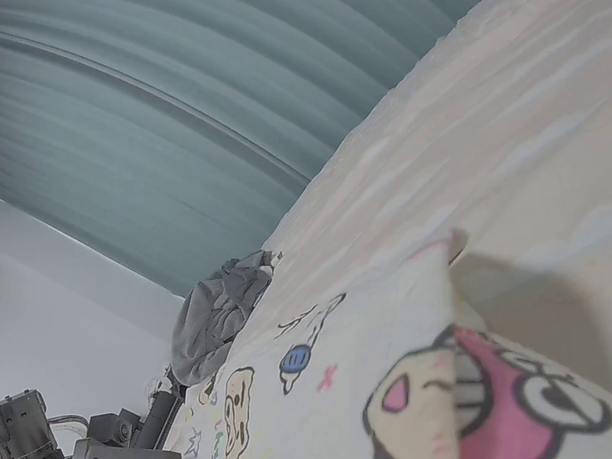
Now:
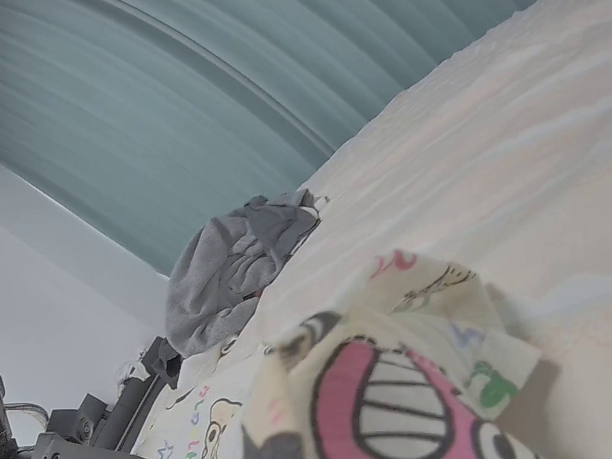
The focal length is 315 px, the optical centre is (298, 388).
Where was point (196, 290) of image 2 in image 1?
[191, 340]
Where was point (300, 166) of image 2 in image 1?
[284, 193]
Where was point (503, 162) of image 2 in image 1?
[306, 289]
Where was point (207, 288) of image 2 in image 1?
[198, 337]
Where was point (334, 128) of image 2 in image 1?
[307, 159]
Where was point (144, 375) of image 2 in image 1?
[170, 389]
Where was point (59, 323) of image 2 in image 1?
[91, 348]
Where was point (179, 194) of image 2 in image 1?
[184, 226]
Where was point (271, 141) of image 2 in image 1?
[255, 175]
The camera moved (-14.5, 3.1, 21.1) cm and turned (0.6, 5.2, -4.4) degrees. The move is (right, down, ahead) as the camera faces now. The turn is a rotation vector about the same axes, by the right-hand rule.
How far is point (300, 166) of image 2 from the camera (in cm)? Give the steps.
Match in image 1: (284, 193)
Lens distortion: too large to triangulate
Estimated depth ≈ 131.9 cm
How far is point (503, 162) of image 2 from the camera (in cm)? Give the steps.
Match in image 1: (306, 289)
Lens distortion: too large to triangulate
Estimated depth ≈ 15.0 cm
